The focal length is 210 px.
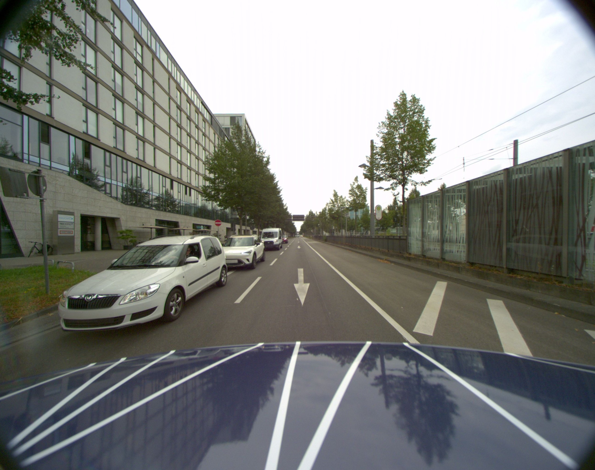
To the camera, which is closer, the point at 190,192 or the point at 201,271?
the point at 201,271

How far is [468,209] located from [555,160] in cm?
231

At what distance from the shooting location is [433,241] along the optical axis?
27.2 feet

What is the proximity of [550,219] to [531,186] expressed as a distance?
89 cm

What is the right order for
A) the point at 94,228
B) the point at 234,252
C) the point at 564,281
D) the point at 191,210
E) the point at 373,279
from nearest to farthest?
the point at 564,281 → the point at 373,279 → the point at 234,252 → the point at 94,228 → the point at 191,210

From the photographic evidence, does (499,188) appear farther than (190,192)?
No

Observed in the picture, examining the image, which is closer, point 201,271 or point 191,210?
point 201,271

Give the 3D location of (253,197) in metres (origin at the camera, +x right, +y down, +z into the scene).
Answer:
(-4.19, -3.63, 19.21)

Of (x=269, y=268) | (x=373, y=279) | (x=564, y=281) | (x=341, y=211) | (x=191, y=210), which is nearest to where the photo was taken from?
(x=564, y=281)

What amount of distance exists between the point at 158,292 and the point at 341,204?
28971mm

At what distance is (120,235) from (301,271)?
2347 centimetres

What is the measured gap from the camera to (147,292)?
3496 millimetres

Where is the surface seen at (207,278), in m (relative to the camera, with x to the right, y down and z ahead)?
(-2.36, 1.07, 5.39)

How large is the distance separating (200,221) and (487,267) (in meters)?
42.0

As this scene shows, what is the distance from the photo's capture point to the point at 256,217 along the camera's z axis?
1249 inches

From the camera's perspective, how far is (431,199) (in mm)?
8677

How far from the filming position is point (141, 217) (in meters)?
25.2

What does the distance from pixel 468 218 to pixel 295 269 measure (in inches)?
269

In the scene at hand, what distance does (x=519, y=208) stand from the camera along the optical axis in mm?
5094

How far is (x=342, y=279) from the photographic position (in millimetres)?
7642

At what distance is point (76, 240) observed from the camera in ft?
58.3

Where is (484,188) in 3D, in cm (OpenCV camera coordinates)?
(550, -144, 618)

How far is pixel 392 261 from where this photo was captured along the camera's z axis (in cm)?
1102
